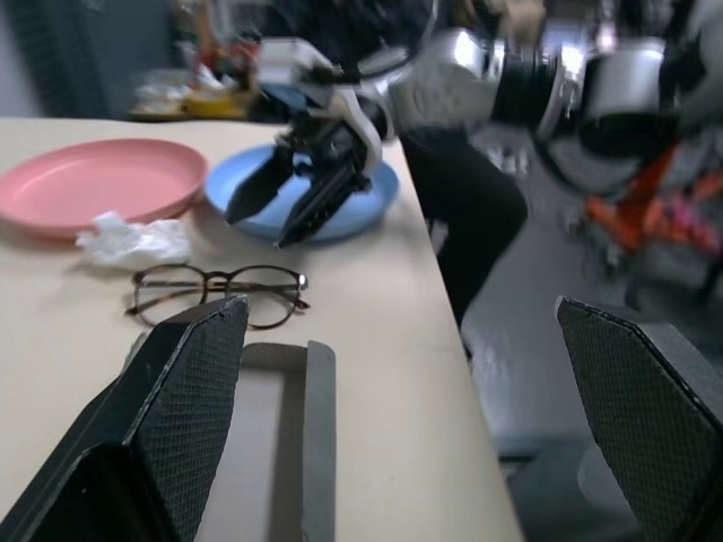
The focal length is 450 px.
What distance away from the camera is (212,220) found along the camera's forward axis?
0.428 m

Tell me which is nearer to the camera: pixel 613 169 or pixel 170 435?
pixel 170 435

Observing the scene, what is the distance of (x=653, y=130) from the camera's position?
0.317m

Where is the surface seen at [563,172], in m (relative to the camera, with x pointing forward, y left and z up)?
(0.384, -0.177, 0.089)

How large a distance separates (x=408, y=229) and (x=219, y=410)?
367 millimetres

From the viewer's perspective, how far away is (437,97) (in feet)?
1.181

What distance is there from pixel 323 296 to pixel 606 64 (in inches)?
10.75

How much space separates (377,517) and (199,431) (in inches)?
6.52

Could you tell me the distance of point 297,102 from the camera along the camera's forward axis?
1.064ft

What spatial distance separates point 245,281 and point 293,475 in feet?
0.561

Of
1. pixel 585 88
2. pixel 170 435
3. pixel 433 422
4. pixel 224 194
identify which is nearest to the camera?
pixel 170 435

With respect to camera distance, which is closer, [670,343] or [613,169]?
[670,343]

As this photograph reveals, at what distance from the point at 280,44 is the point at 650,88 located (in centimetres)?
26.1

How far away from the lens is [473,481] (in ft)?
0.752

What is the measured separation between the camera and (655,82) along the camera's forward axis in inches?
12.23

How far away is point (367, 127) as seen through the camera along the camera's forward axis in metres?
0.342

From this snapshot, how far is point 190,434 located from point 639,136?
0.366 meters

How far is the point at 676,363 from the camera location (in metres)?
0.067

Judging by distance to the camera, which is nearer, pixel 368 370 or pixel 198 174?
pixel 368 370

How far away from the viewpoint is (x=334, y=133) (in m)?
0.337

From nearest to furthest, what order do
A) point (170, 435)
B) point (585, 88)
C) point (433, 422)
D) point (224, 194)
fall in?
1. point (170, 435)
2. point (433, 422)
3. point (585, 88)
4. point (224, 194)

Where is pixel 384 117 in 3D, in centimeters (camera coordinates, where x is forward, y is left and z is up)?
(38.2, -2.2, 13.5)

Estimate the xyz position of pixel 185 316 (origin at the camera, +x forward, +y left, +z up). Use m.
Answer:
(0.079, 0.031, -0.008)
